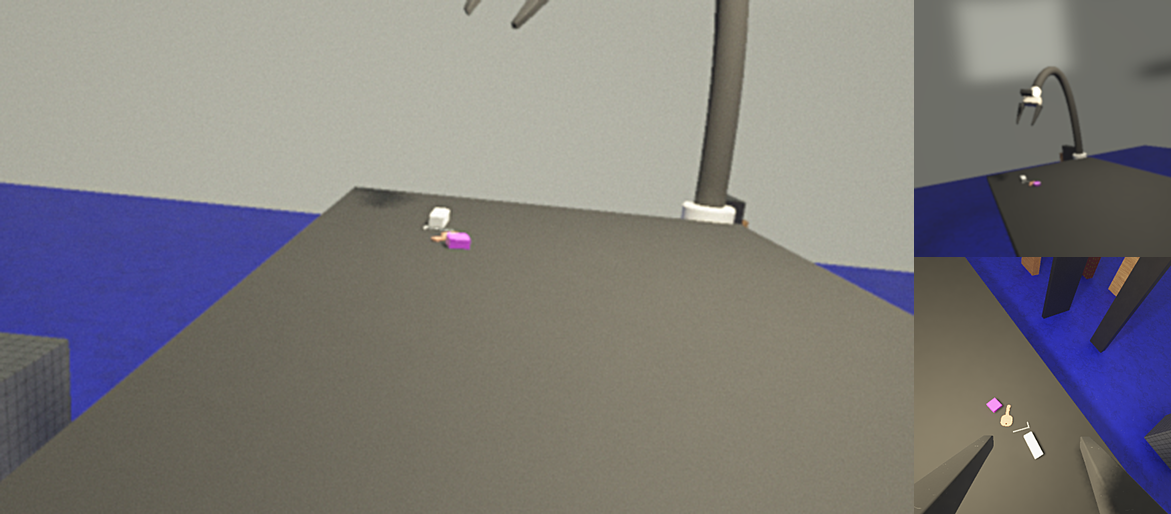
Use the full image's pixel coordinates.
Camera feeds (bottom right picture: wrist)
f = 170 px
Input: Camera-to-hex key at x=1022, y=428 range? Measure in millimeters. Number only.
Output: 415
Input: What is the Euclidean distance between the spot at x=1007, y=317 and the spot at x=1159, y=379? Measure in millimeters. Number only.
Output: 1810
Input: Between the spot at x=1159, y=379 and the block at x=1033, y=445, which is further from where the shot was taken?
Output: spot at x=1159, y=379
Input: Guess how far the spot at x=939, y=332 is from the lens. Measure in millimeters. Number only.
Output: 506
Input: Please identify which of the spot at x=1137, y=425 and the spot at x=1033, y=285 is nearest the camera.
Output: spot at x=1137, y=425
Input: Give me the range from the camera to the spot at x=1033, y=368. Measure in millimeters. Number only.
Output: 503
